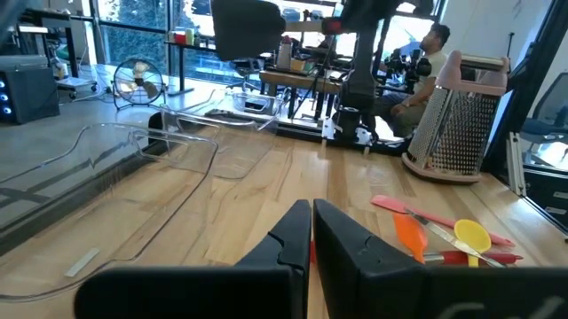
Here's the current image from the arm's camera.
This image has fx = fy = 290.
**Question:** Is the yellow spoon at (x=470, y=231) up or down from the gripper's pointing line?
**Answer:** Move down.

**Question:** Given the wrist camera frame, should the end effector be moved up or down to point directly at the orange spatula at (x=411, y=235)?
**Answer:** Nudge it down.

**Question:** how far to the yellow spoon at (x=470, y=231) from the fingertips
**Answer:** Roughly 37.3cm.

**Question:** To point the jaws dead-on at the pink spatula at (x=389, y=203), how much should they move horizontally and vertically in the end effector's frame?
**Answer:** It's 16.6cm right and 17.9cm down.

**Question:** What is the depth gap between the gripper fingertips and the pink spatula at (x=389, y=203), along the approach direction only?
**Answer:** Still 34.4cm.

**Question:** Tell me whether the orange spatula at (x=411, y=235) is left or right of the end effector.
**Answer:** From what I can see, right.

